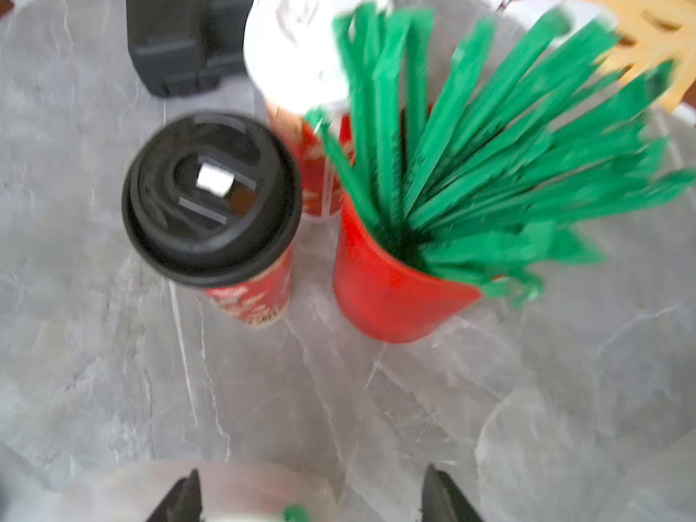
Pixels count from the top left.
The red straw pot at <399, 303>, compared to the black-lidded cup, appears on the right side in the image.
Sliding the black-lidded cup over to the red straw pot at <399, 303> would move it in the image in this vertical direction: down.
